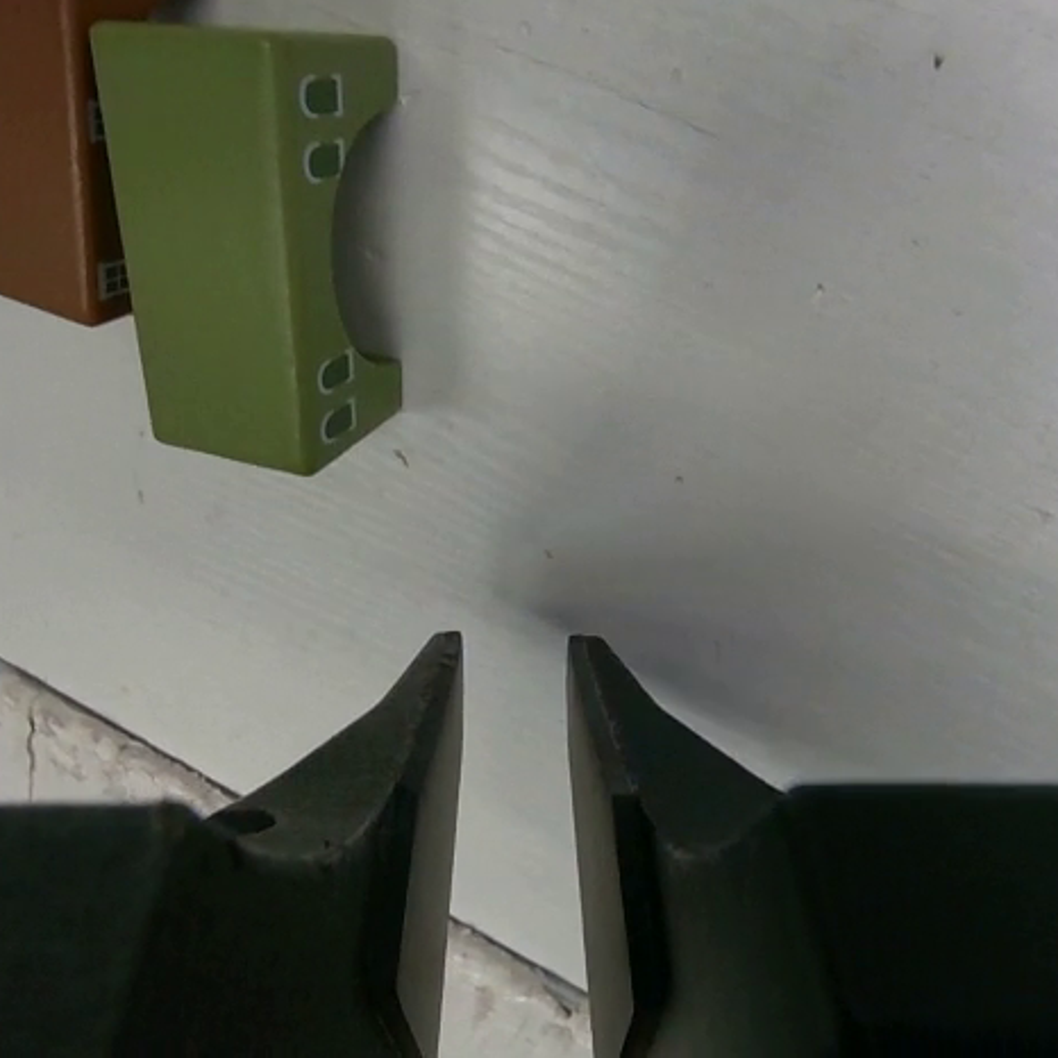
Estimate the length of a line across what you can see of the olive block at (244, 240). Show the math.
Real span ≈ 5.9 cm
Edge pixels: (243, 27), (247, 460)
Apparent span = √((247 − 243)² + (460 − 27)²) = 433 px
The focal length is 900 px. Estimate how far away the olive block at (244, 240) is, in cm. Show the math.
Depth = focal length × real span ÷ apparent span = 900 × 5.9 ÷ 433 = 12.3 cm
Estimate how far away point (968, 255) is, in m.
0.12
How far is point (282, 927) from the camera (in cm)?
4.5
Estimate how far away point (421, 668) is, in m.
0.12
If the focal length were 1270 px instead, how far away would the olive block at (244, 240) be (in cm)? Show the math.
Depth = focal length × real span ÷ apparent span = 1270 × 5.9 ÷ 433 = 17.3 cm
